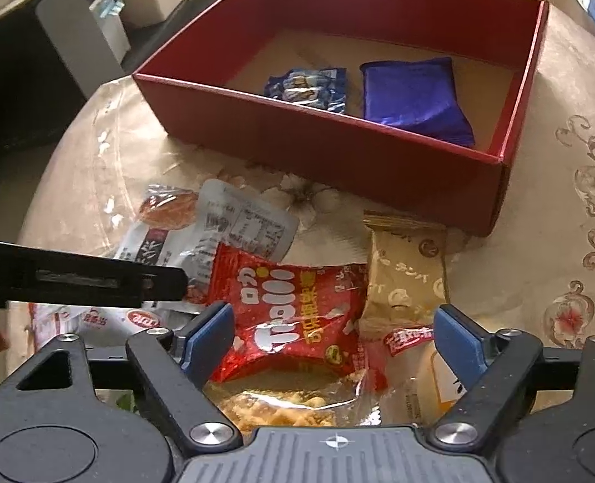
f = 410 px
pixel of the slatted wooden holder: Not in view
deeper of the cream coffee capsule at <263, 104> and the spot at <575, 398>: No cream coffee capsule in this image
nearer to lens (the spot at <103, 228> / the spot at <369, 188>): spot at <369, 188>
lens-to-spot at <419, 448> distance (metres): 0.054
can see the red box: 1
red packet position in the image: <291, 313>
